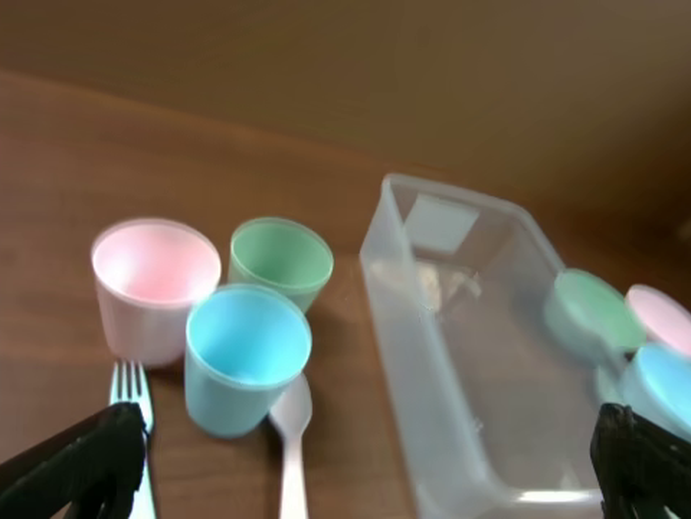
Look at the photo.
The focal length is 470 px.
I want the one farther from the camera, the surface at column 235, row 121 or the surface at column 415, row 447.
The surface at column 235, row 121
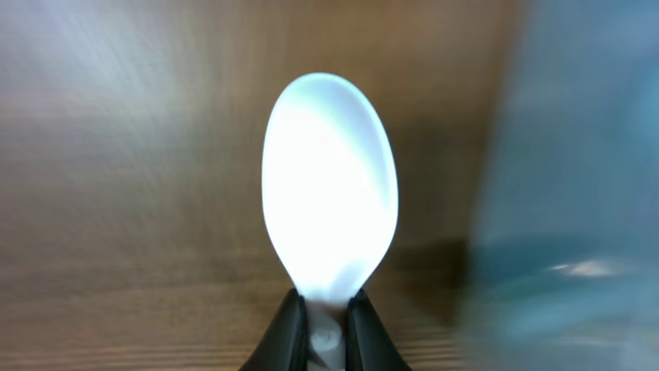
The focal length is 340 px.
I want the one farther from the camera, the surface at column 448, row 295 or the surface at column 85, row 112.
The surface at column 448, row 295
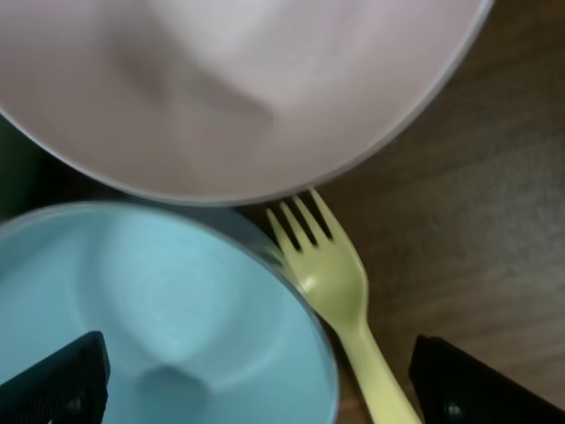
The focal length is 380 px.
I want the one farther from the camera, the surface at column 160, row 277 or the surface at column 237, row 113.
The surface at column 160, row 277
